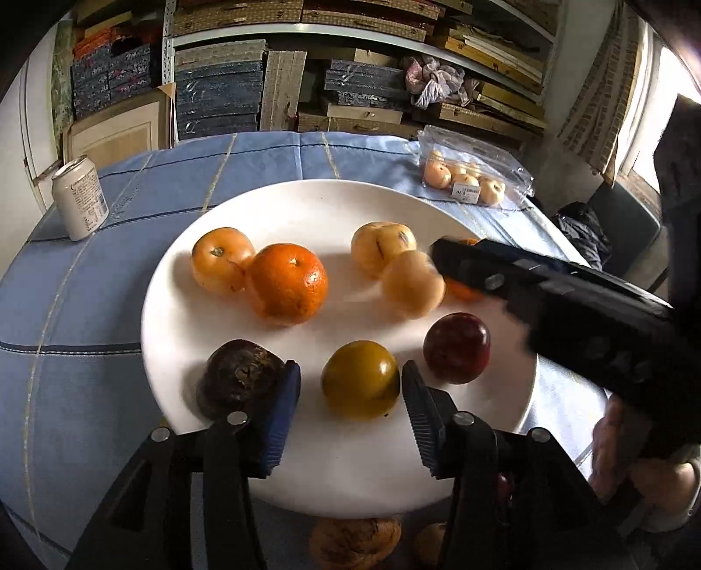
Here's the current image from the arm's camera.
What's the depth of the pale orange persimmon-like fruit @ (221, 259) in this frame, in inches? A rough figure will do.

6 inches.

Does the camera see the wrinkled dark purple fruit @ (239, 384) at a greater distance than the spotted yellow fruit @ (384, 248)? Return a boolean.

False

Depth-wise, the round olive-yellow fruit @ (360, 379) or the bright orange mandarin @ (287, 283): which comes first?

The round olive-yellow fruit.

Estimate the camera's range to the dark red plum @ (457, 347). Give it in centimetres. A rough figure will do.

13 centimetres.

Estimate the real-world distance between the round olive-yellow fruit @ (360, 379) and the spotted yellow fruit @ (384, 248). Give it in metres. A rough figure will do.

0.09 metres.

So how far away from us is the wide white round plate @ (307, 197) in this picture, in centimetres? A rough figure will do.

23 centimetres.

